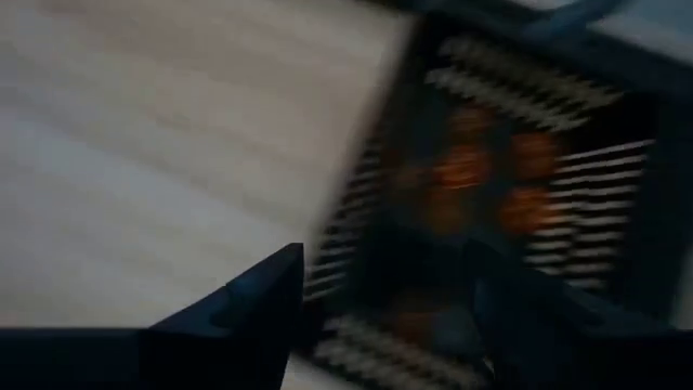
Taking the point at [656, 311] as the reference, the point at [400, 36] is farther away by 48mm.
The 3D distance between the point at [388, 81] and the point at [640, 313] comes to 166mm.
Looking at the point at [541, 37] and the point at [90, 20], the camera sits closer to the point at [541, 37].
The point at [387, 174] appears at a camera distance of 194mm.
